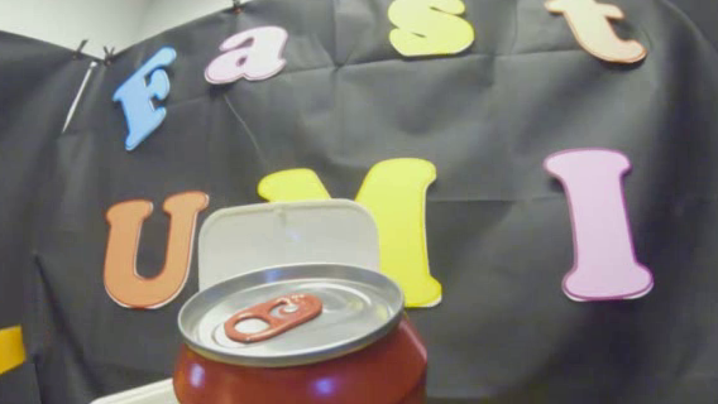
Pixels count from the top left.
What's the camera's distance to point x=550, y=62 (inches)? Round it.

about 29 inches

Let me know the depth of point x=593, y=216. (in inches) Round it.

about 24 inches

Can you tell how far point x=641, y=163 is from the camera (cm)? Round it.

about 60 centimeters

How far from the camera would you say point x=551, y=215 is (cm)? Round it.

about 63 centimeters

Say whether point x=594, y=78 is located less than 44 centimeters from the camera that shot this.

no

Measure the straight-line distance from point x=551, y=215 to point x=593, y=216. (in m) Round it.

about 0.07 meters

